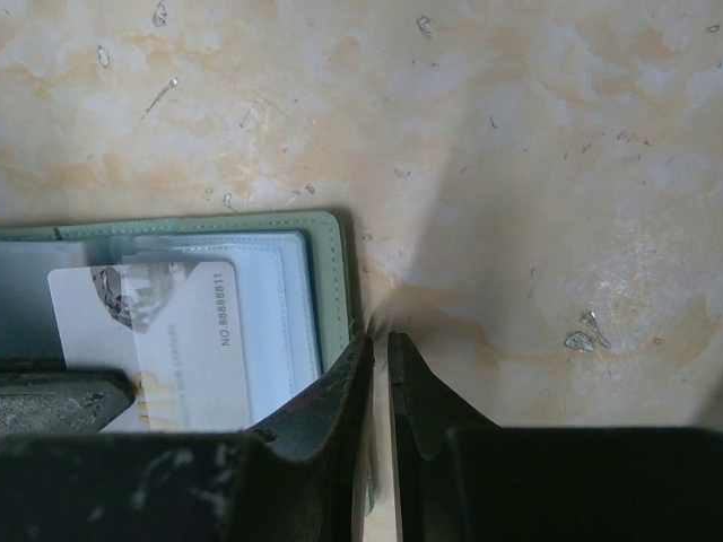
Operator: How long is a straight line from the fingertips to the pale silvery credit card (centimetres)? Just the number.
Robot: 8
